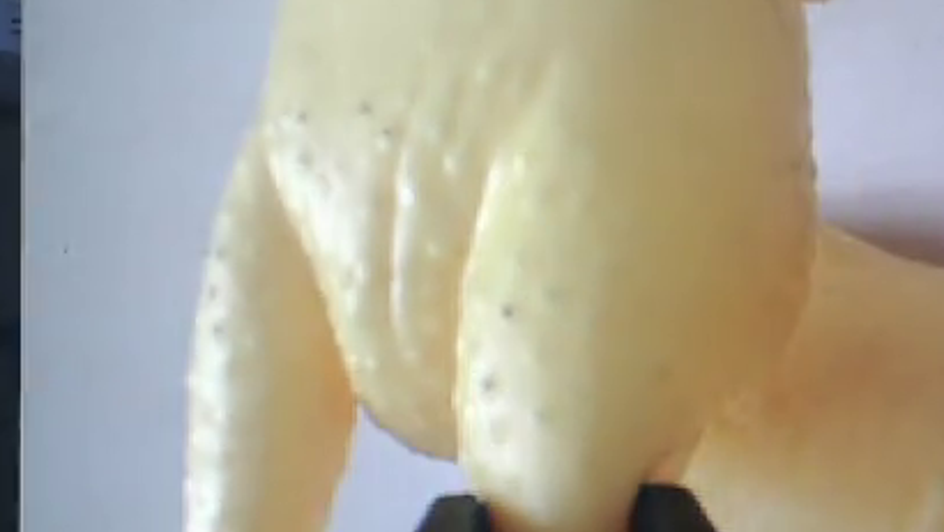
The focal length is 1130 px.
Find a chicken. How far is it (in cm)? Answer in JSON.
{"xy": [514, 231], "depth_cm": 12.1}
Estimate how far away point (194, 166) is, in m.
0.569
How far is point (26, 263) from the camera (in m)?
0.777
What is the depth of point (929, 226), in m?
0.260
